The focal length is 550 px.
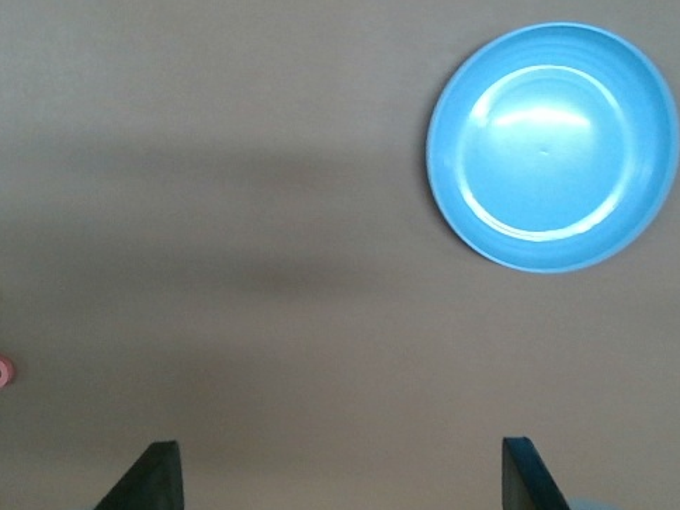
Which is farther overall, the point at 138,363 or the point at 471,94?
the point at 138,363

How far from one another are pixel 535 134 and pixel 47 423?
0.529 m

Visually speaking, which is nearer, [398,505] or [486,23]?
[486,23]

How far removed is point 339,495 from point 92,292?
11.89 inches

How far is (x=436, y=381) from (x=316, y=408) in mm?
115

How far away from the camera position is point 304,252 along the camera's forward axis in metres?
0.482

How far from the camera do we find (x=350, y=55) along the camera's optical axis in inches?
17.32

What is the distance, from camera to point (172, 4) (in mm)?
445

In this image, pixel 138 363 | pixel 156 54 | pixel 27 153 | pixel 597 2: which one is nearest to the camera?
pixel 597 2

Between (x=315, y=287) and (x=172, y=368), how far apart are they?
0.522ft

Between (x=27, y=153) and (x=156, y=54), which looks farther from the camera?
(x=27, y=153)

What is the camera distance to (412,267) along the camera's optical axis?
0.475m

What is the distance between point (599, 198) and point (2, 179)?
51.5 centimetres

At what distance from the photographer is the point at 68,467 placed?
55.8 centimetres

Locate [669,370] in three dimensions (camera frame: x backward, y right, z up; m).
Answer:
(-0.471, 0.299, -0.105)

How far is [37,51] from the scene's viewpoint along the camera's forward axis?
46.5 cm

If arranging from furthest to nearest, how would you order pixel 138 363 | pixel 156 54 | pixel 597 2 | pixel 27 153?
1. pixel 138 363
2. pixel 27 153
3. pixel 156 54
4. pixel 597 2

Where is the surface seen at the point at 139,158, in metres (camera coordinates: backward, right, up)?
(-0.477, -0.171, 0.083)

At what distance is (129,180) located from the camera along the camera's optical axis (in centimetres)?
48.3

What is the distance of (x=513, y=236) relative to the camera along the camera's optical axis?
1.470 ft

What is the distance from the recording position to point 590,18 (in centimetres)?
41.4

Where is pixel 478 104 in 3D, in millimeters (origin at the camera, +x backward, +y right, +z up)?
(-430, 112, 121)

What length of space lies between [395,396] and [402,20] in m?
0.328
